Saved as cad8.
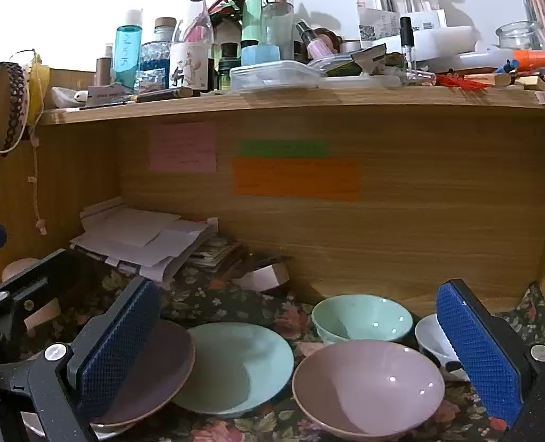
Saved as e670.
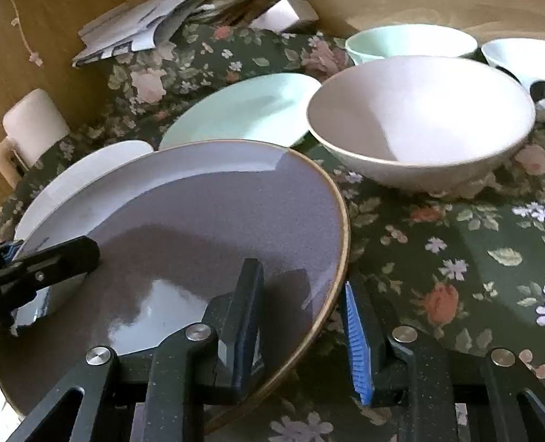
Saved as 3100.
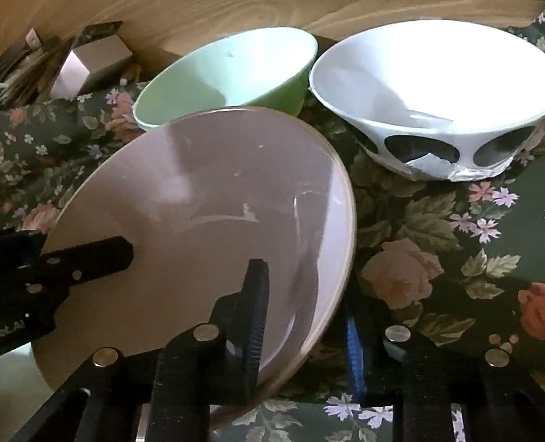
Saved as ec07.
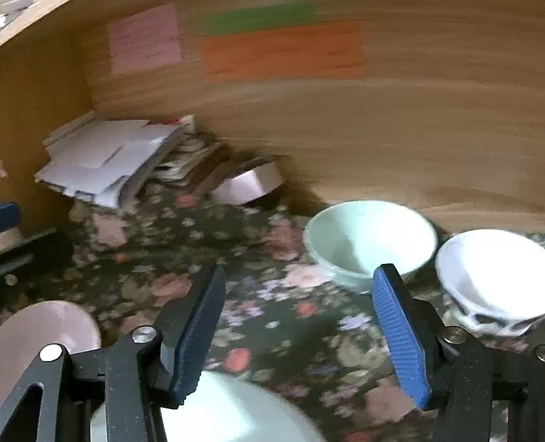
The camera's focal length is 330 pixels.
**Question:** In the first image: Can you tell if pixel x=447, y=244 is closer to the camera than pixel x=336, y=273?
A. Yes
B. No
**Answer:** A

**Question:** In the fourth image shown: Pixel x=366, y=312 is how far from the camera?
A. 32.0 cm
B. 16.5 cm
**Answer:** A

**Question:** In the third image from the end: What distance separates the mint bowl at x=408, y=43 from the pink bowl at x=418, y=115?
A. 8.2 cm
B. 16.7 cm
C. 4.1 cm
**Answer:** B

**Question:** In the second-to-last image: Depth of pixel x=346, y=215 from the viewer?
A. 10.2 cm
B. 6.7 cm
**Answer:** A

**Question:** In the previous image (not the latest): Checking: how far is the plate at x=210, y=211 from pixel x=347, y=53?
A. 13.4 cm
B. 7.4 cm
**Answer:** A

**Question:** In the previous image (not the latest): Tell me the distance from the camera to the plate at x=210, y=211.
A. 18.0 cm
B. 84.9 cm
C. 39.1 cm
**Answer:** A

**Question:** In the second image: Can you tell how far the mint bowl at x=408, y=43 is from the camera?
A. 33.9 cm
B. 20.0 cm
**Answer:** A

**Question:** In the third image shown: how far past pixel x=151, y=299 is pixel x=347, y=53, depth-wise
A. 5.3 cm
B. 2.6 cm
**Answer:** B

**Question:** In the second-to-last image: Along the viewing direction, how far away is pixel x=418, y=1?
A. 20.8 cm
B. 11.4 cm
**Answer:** A

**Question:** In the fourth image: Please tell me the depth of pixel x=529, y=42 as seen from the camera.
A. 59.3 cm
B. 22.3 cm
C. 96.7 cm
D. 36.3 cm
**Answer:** B

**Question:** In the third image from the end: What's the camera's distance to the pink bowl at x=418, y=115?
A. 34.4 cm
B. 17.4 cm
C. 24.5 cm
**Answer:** C

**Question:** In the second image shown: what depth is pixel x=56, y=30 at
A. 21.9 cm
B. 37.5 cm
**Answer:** B

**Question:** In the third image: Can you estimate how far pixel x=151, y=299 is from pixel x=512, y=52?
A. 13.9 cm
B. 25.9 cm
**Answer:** B

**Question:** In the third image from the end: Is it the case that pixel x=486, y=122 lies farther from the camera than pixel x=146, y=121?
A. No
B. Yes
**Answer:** A

